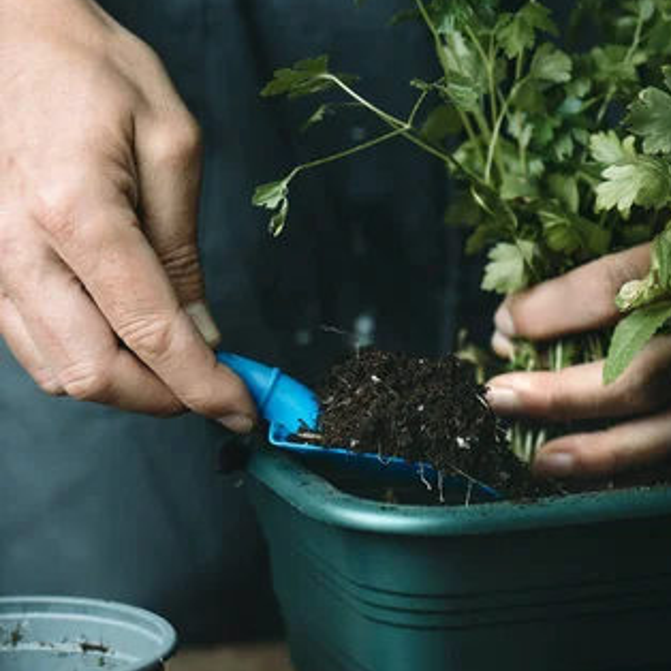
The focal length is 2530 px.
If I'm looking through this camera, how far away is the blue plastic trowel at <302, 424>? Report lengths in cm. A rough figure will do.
101 cm

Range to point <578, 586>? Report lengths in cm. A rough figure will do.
95 cm

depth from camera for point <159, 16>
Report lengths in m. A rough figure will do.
1.20 m

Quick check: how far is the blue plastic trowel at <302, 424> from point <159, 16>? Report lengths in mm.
288 mm

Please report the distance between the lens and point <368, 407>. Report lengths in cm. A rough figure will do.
98 cm

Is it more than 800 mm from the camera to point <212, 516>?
yes

